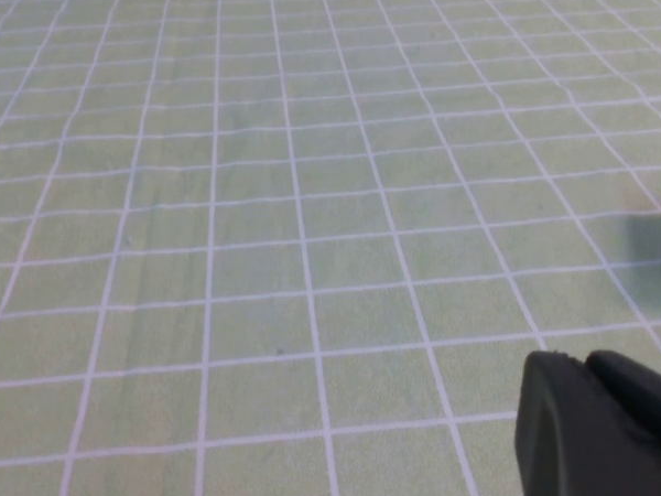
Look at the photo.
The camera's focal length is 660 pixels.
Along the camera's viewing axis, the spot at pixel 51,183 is 40 centimeters out.
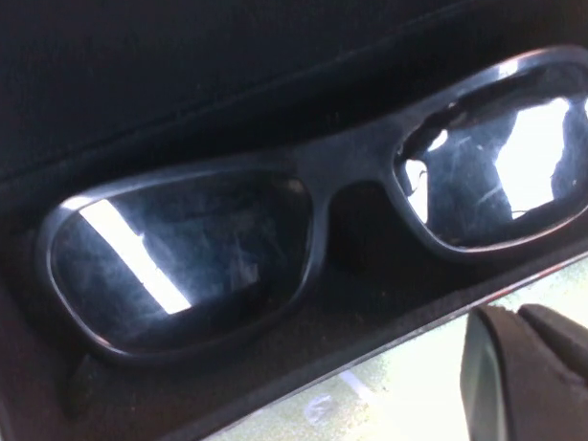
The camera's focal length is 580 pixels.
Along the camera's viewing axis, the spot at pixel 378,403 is 14 centimeters out.
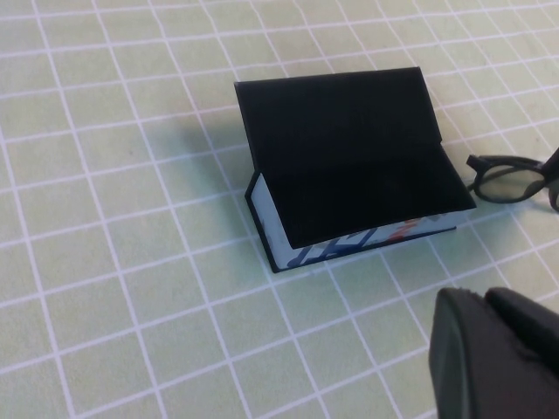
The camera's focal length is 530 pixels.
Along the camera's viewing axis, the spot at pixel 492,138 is 50 centimeters out.
